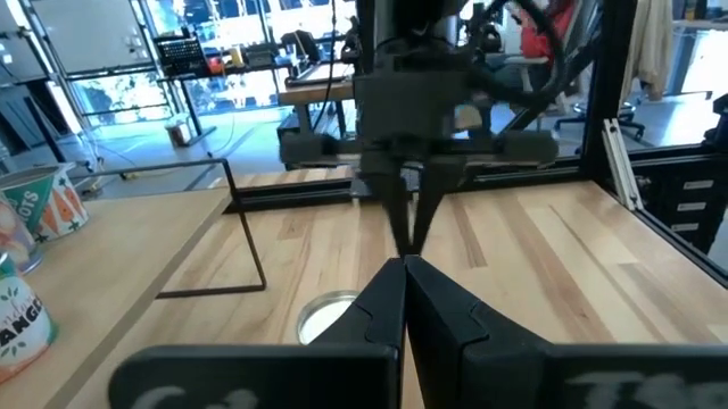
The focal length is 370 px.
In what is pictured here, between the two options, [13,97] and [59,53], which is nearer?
[13,97]

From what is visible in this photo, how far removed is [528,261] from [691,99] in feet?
13.848

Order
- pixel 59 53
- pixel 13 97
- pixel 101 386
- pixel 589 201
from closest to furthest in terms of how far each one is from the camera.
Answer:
pixel 101 386, pixel 589 201, pixel 13 97, pixel 59 53

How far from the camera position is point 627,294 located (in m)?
0.399

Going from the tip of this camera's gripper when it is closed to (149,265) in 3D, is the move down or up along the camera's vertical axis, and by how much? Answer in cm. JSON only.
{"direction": "down", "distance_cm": 2.6}

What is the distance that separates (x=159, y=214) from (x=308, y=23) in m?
3.738

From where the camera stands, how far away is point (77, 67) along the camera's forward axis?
399.7 cm

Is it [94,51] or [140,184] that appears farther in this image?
[94,51]

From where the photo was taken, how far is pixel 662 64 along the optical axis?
2.873 meters

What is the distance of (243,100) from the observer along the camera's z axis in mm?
3891

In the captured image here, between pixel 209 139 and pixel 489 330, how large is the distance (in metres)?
4.170

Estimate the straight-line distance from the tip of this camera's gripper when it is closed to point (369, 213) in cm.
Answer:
52.4

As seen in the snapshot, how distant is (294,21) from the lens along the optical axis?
11.829ft

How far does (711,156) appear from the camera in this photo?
24.28 inches

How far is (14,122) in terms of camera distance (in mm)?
3178

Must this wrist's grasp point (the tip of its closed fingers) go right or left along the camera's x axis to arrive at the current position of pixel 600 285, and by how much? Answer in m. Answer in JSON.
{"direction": "right", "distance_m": 0.255}

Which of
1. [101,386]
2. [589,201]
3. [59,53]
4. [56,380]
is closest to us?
[56,380]

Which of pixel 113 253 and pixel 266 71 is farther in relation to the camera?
pixel 266 71

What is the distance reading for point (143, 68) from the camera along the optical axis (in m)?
3.880

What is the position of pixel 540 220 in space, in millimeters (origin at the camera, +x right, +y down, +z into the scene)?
(260, 19, 550)

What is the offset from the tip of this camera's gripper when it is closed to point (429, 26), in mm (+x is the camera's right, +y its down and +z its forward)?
(25, -123, 100)

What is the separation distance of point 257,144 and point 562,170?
10.468 ft

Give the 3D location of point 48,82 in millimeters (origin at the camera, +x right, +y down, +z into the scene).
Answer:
(-3075, -1216, 3511)

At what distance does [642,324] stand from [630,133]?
3.159 meters

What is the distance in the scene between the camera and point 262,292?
47.8 centimetres

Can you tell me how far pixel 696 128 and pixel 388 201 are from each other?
11.833ft

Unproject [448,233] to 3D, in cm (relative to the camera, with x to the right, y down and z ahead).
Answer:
(12.1, 3.7, 55.0)
